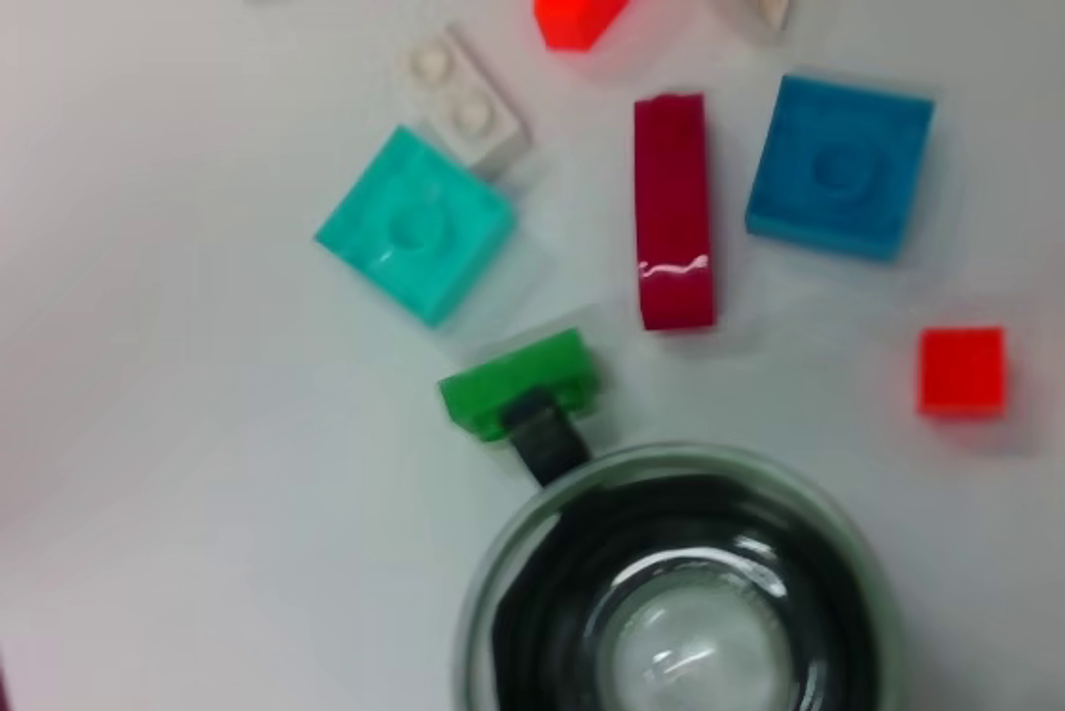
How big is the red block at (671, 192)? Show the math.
Actual span: about 5.1 cm
Edge pixels: (666, 95), (678, 328)
Span in the image = sqrt((678 - 666)^2 + (328 - 95)^2) = 233 px
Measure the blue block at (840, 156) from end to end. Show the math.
Actual span: about 3.4 cm
Edge pixels: (821, 247), (855, 87)
Span in the image = sqrt((855 - 821)^2 + (247 - 87)^2) = 164 px
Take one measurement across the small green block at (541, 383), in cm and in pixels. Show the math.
Actual span: about 3.1 cm
Edge pixels: (451, 418), (592, 364)
Span in the image = sqrt((592 - 451)^2 + (418 - 364)^2) = 151 px
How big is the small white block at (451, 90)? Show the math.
Actual span: about 3.5 cm
Edge pixels: (418, 45), (506, 166)
Span in the image = sqrt((506 - 418)^2 + (166 - 45)^2) = 150 px
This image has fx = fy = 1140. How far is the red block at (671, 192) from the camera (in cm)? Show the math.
Depth = focal length * actual span / span in the image = 1140 * 5.1 / 233 = 25.0 cm
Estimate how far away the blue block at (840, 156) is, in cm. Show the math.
Depth = focal length * actual span / span in the image = 1140 * 3.4 / 164 = 23.6 cm
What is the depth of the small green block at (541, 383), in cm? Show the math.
Depth = focal length * actual span / span in the image = 1140 * 3.1 / 151 = 23.4 cm
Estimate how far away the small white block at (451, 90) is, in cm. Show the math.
Depth = focal length * actual span / span in the image = 1140 * 3.5 / 150 = 26.6 cm
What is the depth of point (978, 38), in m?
0.25
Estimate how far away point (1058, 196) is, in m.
0.24
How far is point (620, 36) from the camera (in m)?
0.26
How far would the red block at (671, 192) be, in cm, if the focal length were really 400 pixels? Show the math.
Depth = focal length * actual span / span in the image = 400 * 5.1 / 233 = 8.8 cm
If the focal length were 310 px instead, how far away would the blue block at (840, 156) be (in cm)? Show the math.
Depth = focal length * actual span / span in the image = 310 * 3.4 / 164 = 6.4 cm
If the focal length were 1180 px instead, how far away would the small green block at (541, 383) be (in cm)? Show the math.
Depth = focal length * actual span / span in the image = 1180 * 3.1 / 151 = 24.2 cm
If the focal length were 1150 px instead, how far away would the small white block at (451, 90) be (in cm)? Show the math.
Depth = focal length * actual span / span in the image = 1150 * 3.5 / 150 = 26.8 cm
